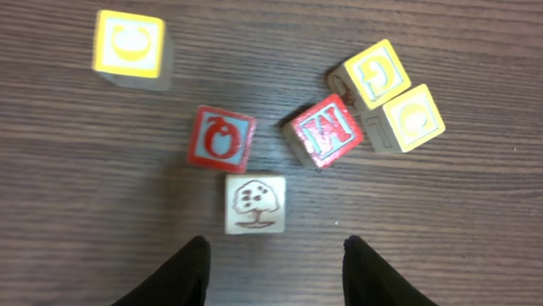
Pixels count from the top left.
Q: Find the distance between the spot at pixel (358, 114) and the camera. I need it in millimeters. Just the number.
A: 163
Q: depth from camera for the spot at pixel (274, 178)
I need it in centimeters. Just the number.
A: 14.3
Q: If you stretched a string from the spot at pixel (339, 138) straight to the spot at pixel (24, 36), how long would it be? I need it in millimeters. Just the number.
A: 185
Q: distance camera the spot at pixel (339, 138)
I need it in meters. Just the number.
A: 0.147
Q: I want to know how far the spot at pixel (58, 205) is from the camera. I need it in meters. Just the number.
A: 0.156
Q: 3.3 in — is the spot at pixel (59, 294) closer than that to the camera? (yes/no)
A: no
